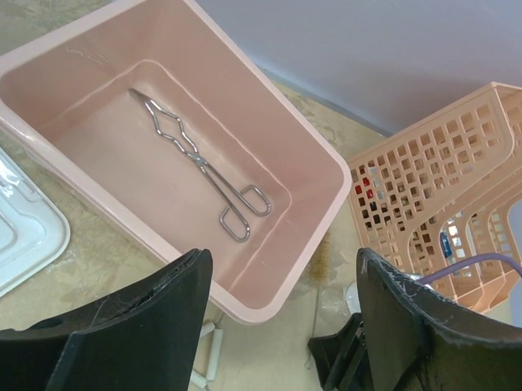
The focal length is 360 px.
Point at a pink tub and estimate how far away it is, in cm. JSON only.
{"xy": [148, 44], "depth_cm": 39.7}
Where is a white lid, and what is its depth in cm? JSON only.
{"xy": [8, 234], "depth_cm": 32.8}
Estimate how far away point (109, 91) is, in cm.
40.1
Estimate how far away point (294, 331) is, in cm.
47.9
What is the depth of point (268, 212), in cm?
49.8
